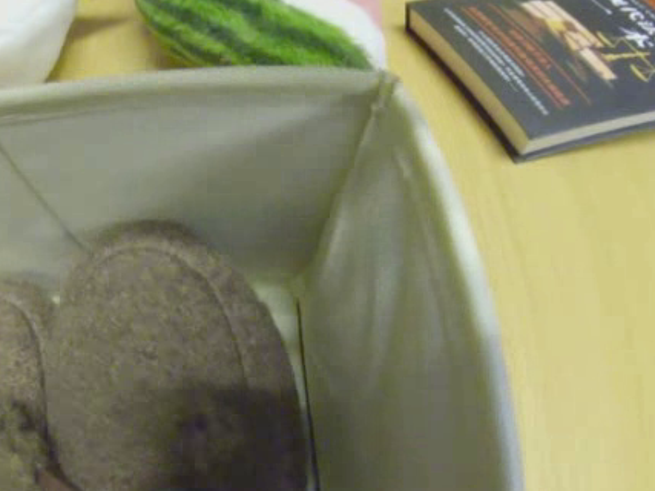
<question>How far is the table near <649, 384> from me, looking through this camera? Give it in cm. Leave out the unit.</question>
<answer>27.4</answer>
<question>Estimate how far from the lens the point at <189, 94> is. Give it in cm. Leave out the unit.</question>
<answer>10.4</answer>
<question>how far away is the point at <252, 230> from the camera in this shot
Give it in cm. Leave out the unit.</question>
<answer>17.2</answer>
